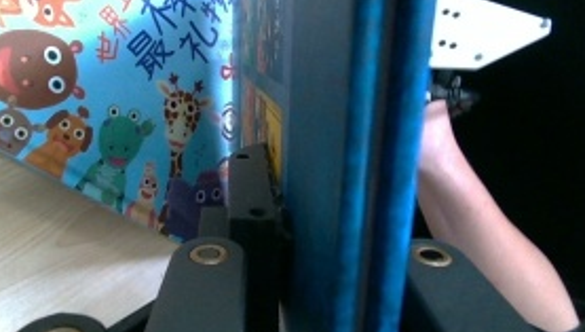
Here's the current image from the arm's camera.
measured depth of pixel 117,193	0.277 metres
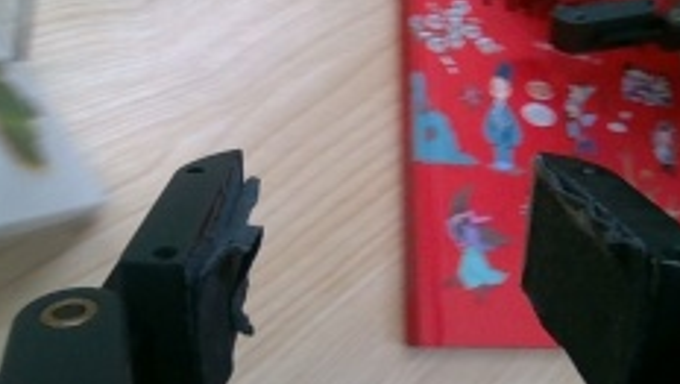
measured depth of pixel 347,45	0.256 metres
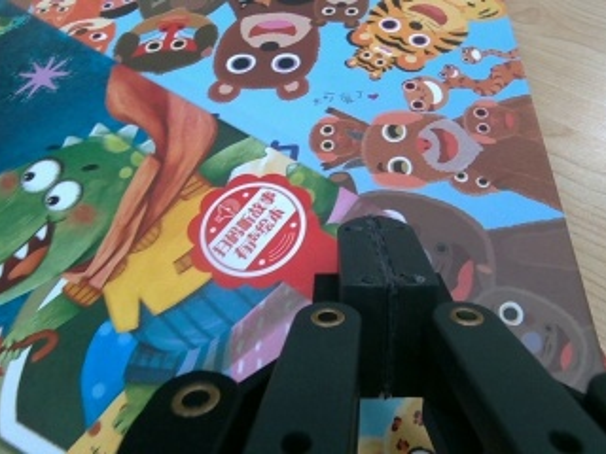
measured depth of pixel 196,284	0.114 metres
